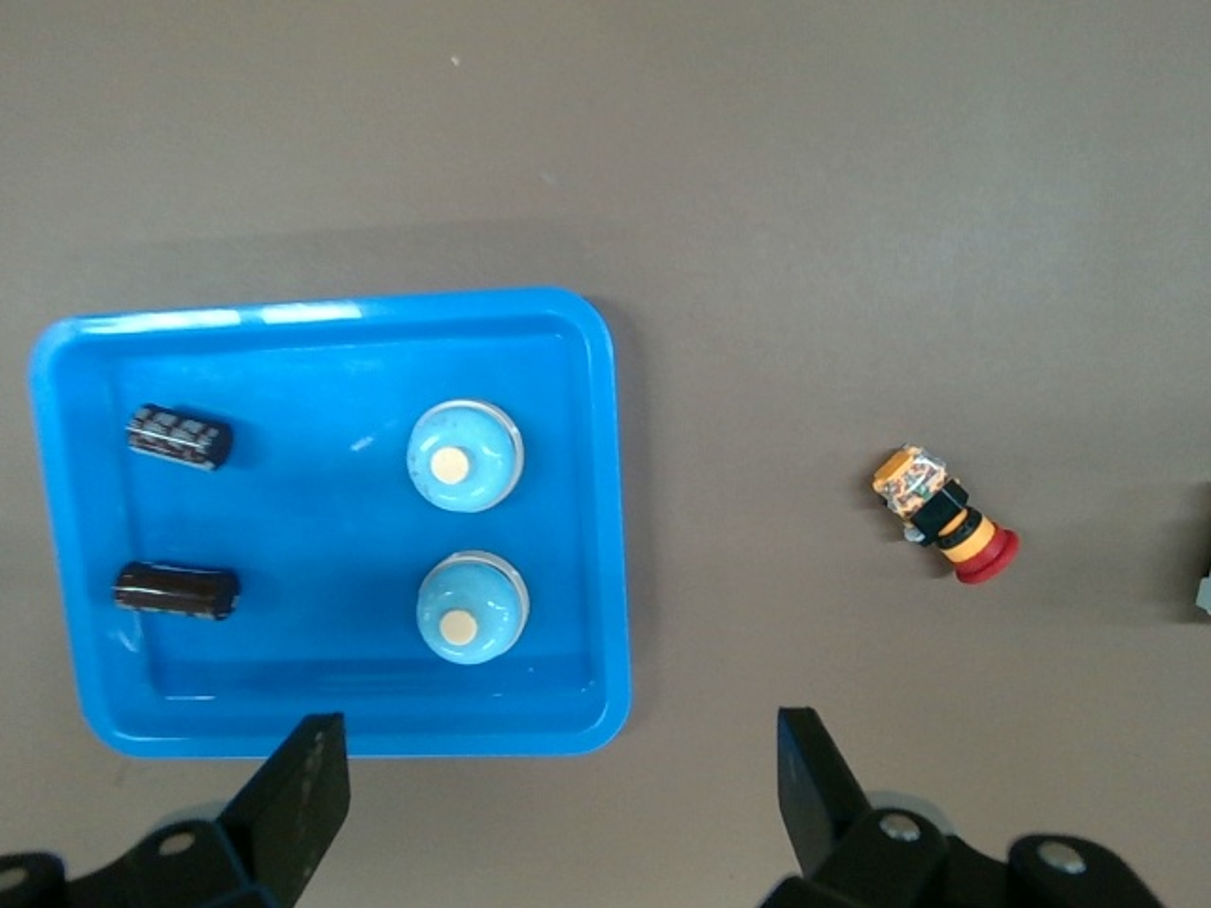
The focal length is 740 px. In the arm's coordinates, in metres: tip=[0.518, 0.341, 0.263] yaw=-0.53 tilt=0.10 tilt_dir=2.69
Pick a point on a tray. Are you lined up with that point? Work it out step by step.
Tray: at (610, 473)
Where the gripper would land: (631, 502)
Error right in the picture ≈ -0.010 m
Error up in the picture ≈ 0.022 m
Picture right, in the arm's axes = (cos(yaw), sin(yaw)) = (cos(-0.53), sin(-0.53)) = (0.863, -0.506)
Picture up, in the arm's axes = (-sin(yaw), cos(yaw)) = (0.506, 0.863)
Move = error right · picture right + error up · picture up = -0.010 · (0.863, -0.506) + 0.022 · (0.506, 0.863) = (0.003, 0.024) m
New position = tip + move = (0.518, 0.341) + (0.003, 0.024) = (0.521, 0.365) m
Distance to move = √(0.003² + 0.024²) = 0.024 m
Lined up (within 0.02 m)? 0.024 ≥ 0.02, so no
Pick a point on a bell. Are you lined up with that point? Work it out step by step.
Bell: at (466, 458)
Where the gripper would land: (631, 502)
Error right in the picture ≈ -0.084 m
Error up in the picture ≈ 0.032 m
Picture right, in the arm's axes = (cos(yaw), sin(yaw)) = (cos(-0.53), sin(-0.53)) = (0.863, -0.506)
Picture up, in the arm's axes = (-sin(yaw), cos(yaw)) = (0.506, 0.863)
Move = error right · picture right + error up · picture up = -0.084 · (0.863, -0.506) + 0.032 · (0.506, 0.863) = (-0.056, 0.070) m
New position = tip + move = (0.518, 0.341) + (-0.056, 0.070) = (0.462, 0.411) m
Distance to move = √((-0.056)² + 0.070²) = 0.090 m
Lined up (within 0.02 m)? 0.090 ≥ 0.02, so no
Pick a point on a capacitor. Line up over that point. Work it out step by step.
Capacitor: at (176, 589)
Where the gripper would land: (631, 502)
Error right in the picture ≈ -0.265 m
Error up in the picture ≈ -0.046 m
Picture right, in the arm's axes = (cos(yaw), sin(yaw)) = (cos(-0.53), sin(-0.53)) = (0.863, -0.506)
Picture up, in the arm's axes = (-sin(yaw), cos(yaw)) = (0.506, 0.863)
Move = error right · picture right + error up · picture up = -0.265 · (0.863, -0.506) + (-0.046) · (0.506, 0.863) = (-0.252, 0.094) m
New position = tip + move = (0.518, 0.341) + (-0.252, 0.094) = (0.266, 0.435) m
Distance to move = √((-0.252)² + 0.094²) = 0.269 m
Lined up before moving (within 0.02 m)? 0.269 ≥ 0.02, so no
